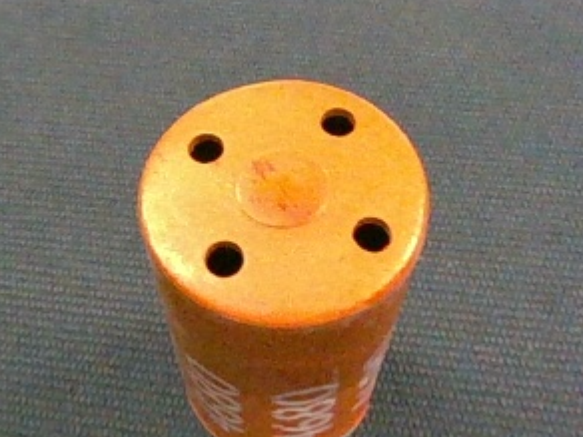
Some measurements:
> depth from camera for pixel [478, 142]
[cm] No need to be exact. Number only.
24
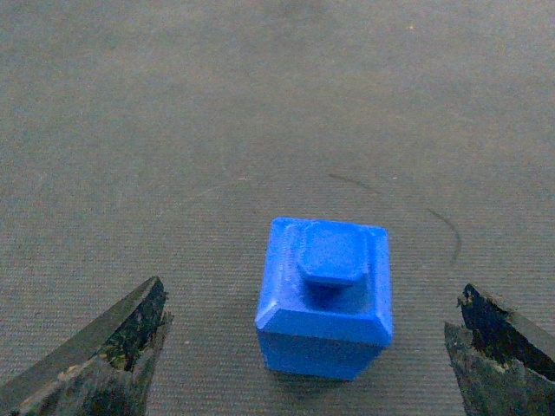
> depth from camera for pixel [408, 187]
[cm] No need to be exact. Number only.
25
